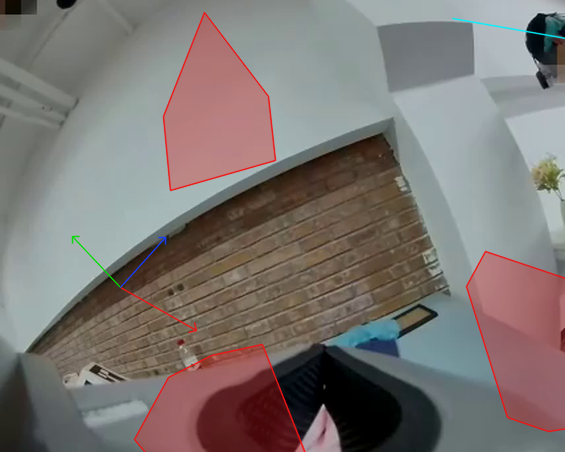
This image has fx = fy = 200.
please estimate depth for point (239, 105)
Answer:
The camera is separated from point (239, 105) by 70.8 cm.
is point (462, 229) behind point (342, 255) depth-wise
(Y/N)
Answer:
N.
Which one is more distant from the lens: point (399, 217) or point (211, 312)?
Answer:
Of point (399, 217) and point (211, 312), the one farther from the camera is point (211, 312).
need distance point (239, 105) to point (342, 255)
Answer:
Point (239, 105) and point (342, 255) are 68.7 cm apart.
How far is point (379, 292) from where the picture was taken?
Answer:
The distance from the camera to point (379, 292) is 66.6 cm.
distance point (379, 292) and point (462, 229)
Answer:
Straight-line distance, point (379, 292) to point (462, 229): 37.5 cm.
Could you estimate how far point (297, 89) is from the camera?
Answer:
From the lens, point (297, 89) is about 66.2 cm away.
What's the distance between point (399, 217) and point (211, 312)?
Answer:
The estimated distance from point (211, 312) to point (399, 217) is 87.3 cm.
